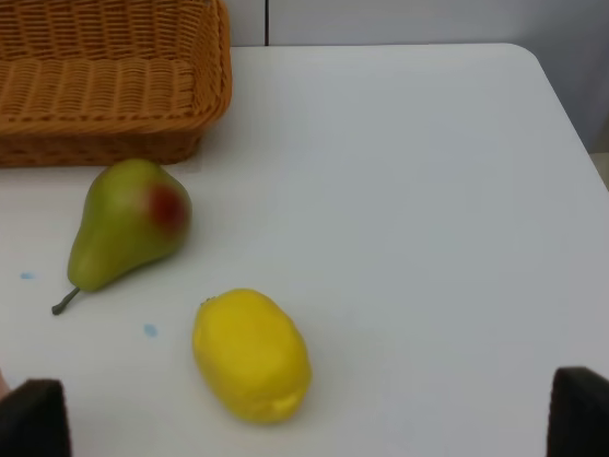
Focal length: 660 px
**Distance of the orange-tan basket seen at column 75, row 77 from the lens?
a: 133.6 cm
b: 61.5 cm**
b

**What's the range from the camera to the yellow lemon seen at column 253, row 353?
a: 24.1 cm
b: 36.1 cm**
b

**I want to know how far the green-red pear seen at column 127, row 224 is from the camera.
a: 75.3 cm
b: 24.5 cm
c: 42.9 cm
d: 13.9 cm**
c

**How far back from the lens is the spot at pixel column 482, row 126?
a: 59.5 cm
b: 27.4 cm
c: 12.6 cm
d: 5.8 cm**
a

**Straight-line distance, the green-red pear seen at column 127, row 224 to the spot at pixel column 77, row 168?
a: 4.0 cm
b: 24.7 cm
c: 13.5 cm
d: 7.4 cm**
c

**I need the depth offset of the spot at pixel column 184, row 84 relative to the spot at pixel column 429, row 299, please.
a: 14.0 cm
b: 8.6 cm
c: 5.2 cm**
a

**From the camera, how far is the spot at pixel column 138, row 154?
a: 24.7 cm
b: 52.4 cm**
b

